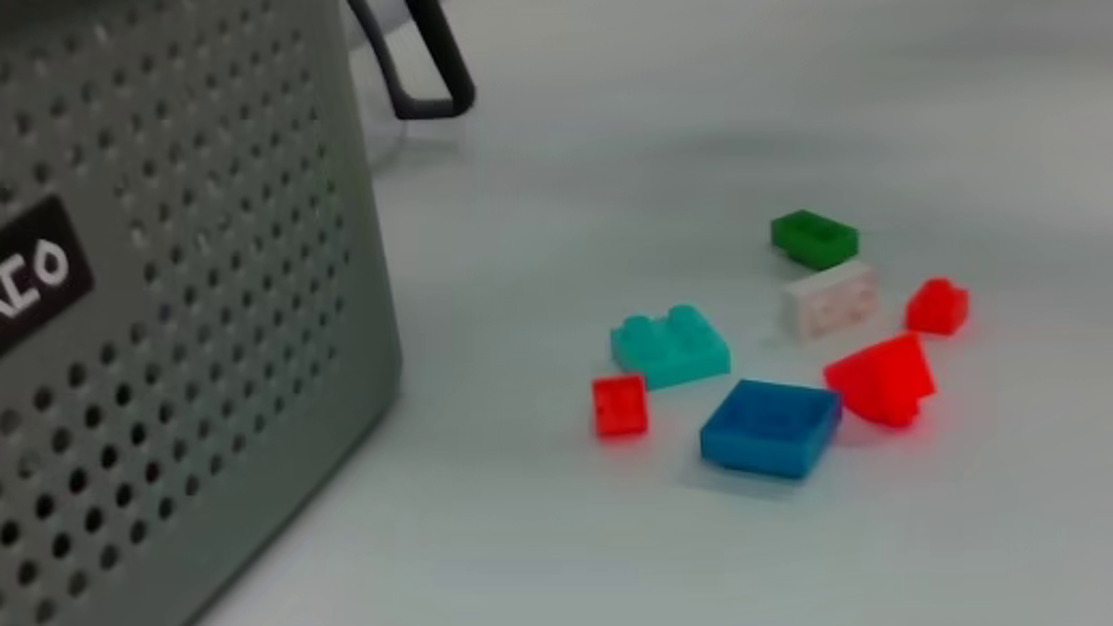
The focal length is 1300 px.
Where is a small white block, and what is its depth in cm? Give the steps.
Position in the image: (832, 302)
Opposite edges: (784, 318), (876, 285)
Apparent size = sqrt((876 - 784)^2 + (318 - 285)^2) = 98 px
Physical size: about 3.3 cm
Distance from the camera = focal length * physical size / apparent size = 1300 * 3.3 / 98 = 43.8 cm
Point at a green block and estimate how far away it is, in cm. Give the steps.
Position in the image: (817, 240)
Opposite edges: (773, 227), (855, 256)
Apparent size = sqrt((855 - 773)^2 + (256 - 227)^2) = 87 px
Physical size: about 3.3 cm
Distance from the camera = focal length * physical size / apparent size = 1300 * 3.3 / 87 = 49.3 cm
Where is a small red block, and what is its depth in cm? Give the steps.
Position in the image: (618, 398)
Opposite edges: (618, 376), (623, 433)
Apparent size = sqrt((623 - 618)^2 + (433 - 376)^2) = 57 px
Physical size: about 1.7 cm
Distance from the camera = focal length * physical size / apparent size = 1300 * 1.7 / 57 = 38.8 cm
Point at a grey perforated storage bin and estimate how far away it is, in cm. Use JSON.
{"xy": [182, 362], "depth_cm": 31.1}
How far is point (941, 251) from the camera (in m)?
0.473
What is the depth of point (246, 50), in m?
0.322
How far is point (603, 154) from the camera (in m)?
0.607
